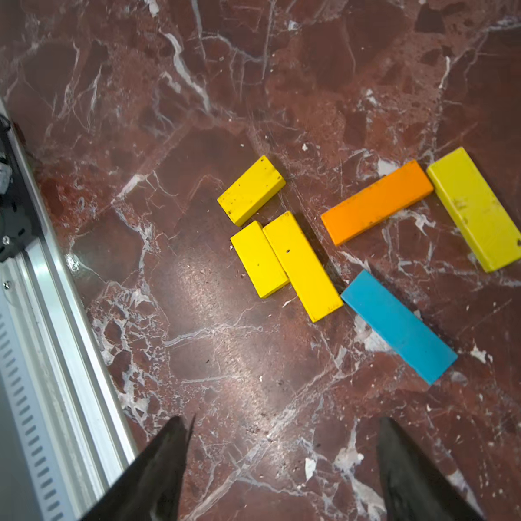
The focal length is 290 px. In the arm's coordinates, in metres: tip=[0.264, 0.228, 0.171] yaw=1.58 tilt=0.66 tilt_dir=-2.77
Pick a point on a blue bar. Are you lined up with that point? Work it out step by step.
Blue bar: at (397, 328)
Where the gripper would land if it went straight down: (331, 354)
Gap right in the image ≈ 0.053 m
Gap up in the image ≈ 0.024 m
Image right, in the arm's axes = (cos(yaw), sin(yaw)) = (cos(1.58), sin(1.58)) = (-0.009, 1.000)
Image up, in the arm's axes = (-sin(yaw), cos(yaw)) = (-1.000, -0.009)
Move = gap right × image right + gap up × image up = 0.053 × (-0.009, 1.000) + 0.024 × (-1.000, -0.009) = (-0.024, 0.053) m
Target = tip + move = (0.264, 0.228) + (-0.024, 0.053) = (0.240, 0.281) m
Length of the move = √((-0.024)² + 0.053²) = 0.058 m
Lined up (within 0.02 m)? 0.058 ≥ 0.02, so no
